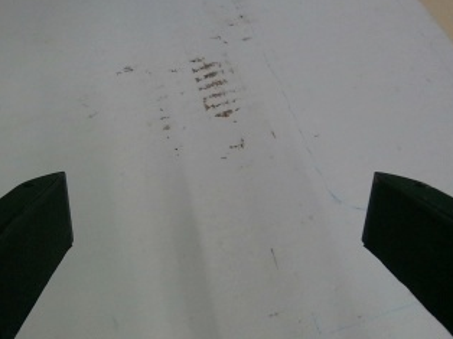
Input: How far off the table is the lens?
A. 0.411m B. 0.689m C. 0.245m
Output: C. 0.245m
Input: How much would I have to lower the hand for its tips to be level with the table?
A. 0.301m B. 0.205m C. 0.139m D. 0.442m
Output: C. 0.139m
